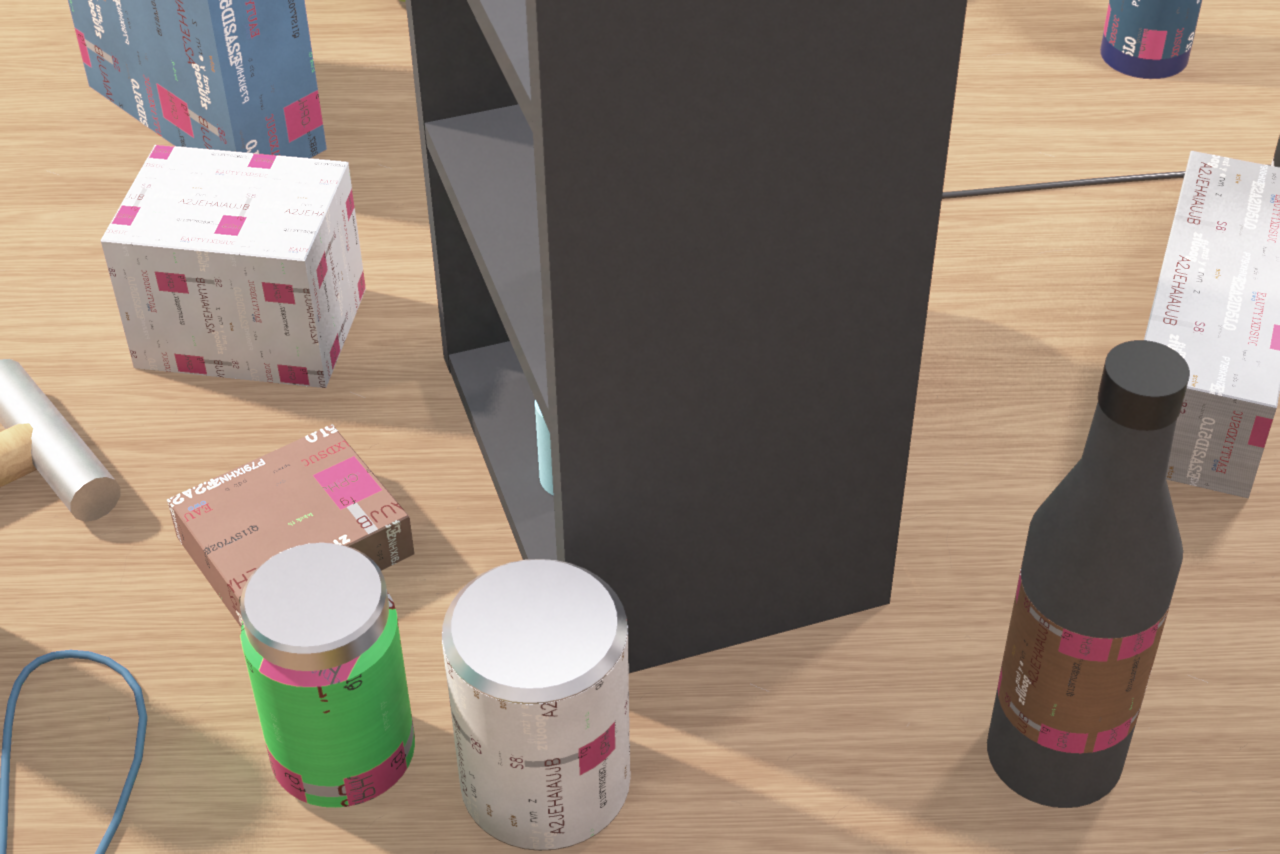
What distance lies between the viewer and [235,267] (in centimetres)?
97.1

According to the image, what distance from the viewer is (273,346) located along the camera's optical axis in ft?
3.302

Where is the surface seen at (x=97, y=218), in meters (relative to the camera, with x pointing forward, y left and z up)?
(1.129, 0.319, 0.122)

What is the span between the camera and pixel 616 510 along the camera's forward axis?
806 mm

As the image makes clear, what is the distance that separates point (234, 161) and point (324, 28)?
281 millimetres

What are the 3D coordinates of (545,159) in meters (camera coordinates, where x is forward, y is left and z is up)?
(0.670, 0.033, 0.093)

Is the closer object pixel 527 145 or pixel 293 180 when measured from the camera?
pixel 527 145

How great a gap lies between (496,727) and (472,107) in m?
0.317

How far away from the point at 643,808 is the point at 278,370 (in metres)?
0.332

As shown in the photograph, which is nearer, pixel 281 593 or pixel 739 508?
pixel 281 593

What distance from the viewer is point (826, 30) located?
67.2 centimetres

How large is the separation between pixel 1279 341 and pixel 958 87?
0.340 metres

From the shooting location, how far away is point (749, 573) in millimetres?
863

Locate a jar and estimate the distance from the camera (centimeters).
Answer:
(327, 674), 76.8 centimeters

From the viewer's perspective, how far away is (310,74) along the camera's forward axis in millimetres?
1133

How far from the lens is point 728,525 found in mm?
836

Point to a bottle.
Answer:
[1093,592]

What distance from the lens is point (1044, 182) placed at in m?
1.141

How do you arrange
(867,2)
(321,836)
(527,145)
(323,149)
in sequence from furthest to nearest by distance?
(323,149)
(527,145)
(321,836)
(867,2)
